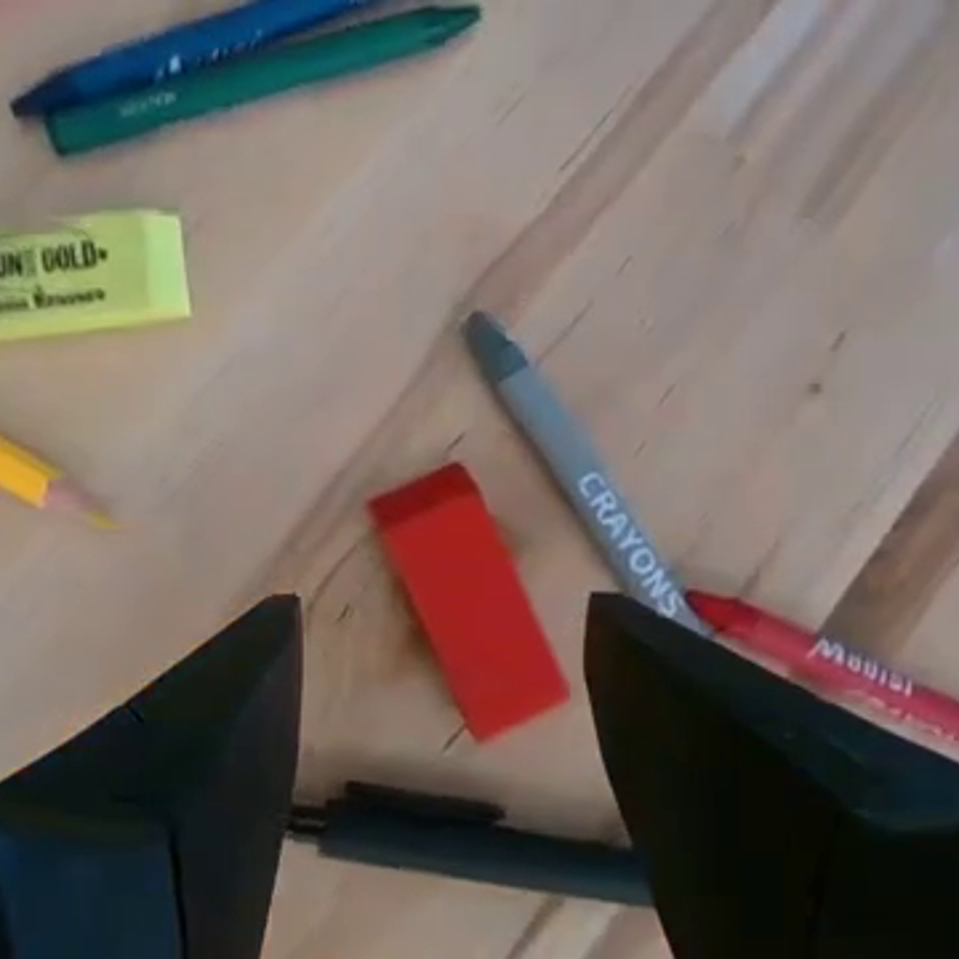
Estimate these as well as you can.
Prompt: Does moving the red eraser at pixel [448, 555] leftward, as the camera sees it, eat into the gap between it and the red stick at pixel [816, 656]?
Response: no

Prompt: If a scanner read the photo column by column starting from the right, which would it reach first: the red stick at pixel [816, 656] or the red eraser at pixel [448, 555]?
Response: the red stick

